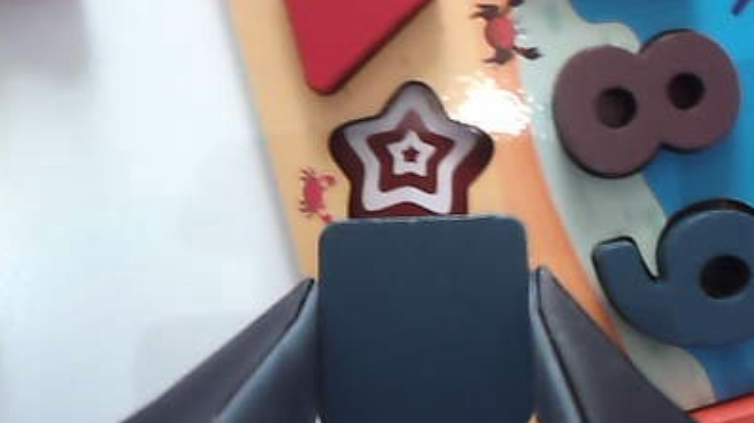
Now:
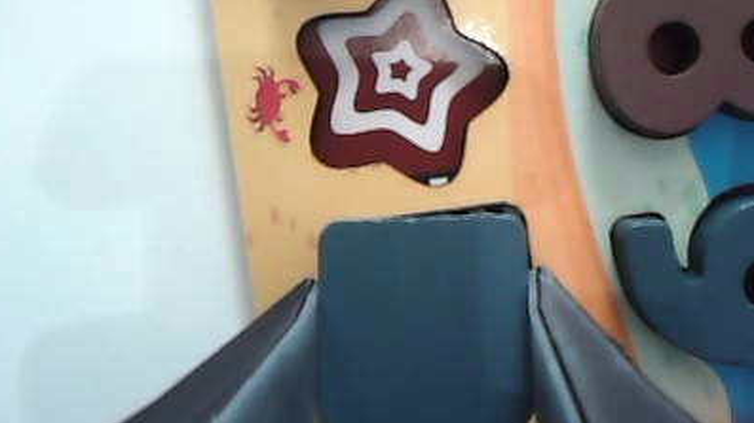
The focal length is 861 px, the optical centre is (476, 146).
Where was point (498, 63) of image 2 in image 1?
[484, 138]
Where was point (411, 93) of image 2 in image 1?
[421, 172]
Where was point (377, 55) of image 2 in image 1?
[391, 146]
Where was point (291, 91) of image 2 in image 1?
[329, 184]
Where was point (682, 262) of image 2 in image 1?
[653, 271]
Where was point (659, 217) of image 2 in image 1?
[629, 239]
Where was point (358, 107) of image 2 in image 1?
[382, 188]
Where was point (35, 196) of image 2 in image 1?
[152, 290]
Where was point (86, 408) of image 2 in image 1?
out of view
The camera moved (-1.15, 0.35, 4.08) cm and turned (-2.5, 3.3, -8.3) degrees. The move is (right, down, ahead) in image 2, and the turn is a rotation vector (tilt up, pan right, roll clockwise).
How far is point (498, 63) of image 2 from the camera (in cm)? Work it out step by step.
Same point in image 1: (484, 138)
Lens distortion: small
Without the rotation = (484, 138) rotated by (2.5, -3.3, 8.3) degrees = (438, 98)
Parallax in x = 438 - 498 = -60 px
Pixels from centre = 438 - 476 = -38 px
Depth = (focal length * move right - pixels from centre * move ahead) / parallax = (861 * (-1.15) - (-38) * 4.08) / (-60) = (-990.15 - (-155.04)) / (-60) = -835.11 / (-60) = 13.9 cm
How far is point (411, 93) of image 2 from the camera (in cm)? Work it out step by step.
Same point in image 1: (421, 172)
Lens distortion: small
Without the rotation = (421, 172) rotated by (2.5, -3.3, 8.3) degrees = (371, 123)
Parallax in x = 371 - 411 = -40 px
Pixels from centre = 371 - 476 = -105 px
Depth = (focal length * move right - pixels from centre * move ahead) / parallax = (861 * (-1.15) - (-105) * 4.08) / (-40) = (-990.15 - (-428.4)) / (-40) = -561.75 / (-40) = 14.0 cm
